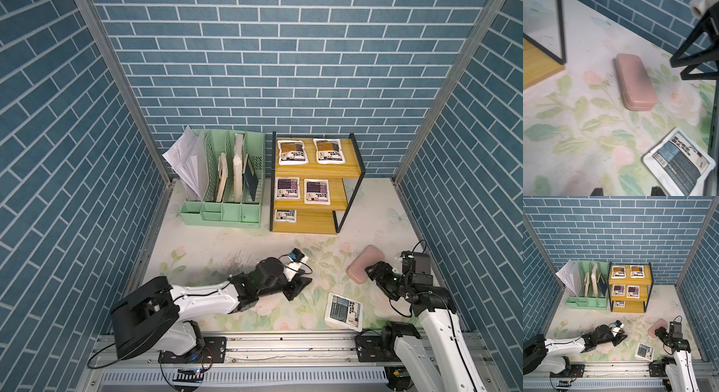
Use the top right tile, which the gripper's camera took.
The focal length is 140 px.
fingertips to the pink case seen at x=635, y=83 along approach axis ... 23.0 cm.
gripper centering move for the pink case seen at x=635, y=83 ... 1.8 cm right, 0.6 cm up.
